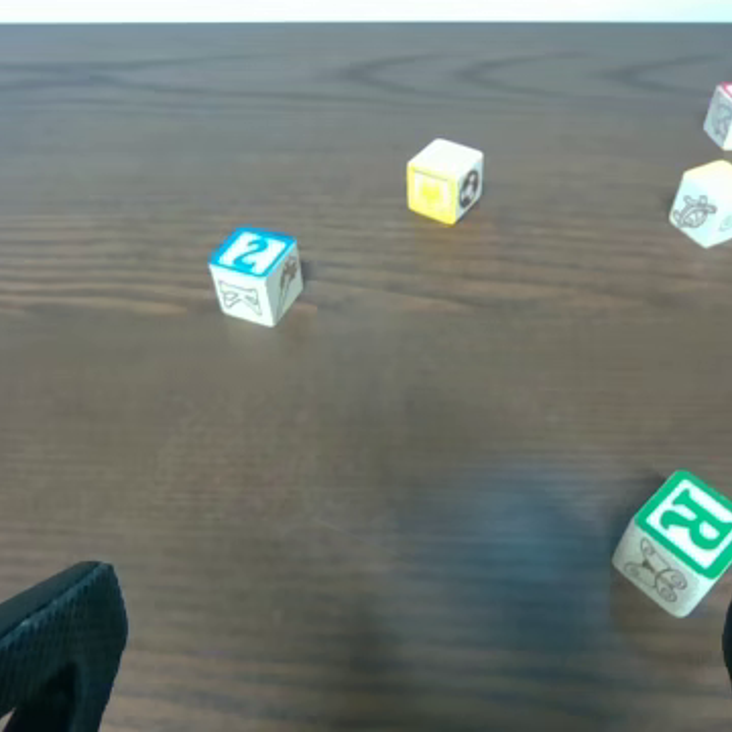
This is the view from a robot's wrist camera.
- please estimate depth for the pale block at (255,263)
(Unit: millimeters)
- around 287 millimeters
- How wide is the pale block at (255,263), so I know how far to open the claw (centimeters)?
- around 4 centimeters
